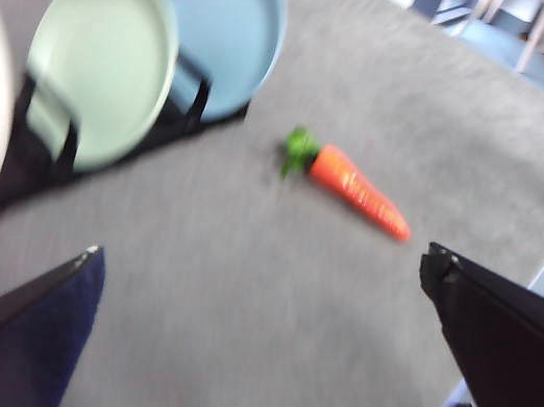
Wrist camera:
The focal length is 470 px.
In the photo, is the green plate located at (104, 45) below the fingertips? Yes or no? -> no
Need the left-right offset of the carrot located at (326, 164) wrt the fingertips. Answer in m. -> right 0.069m
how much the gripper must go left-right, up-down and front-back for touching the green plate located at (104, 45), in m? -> left 0.172m / up 0.015m / forward 0.403m
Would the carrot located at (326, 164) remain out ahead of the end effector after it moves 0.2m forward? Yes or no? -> yes
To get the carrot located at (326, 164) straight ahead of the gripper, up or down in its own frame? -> down
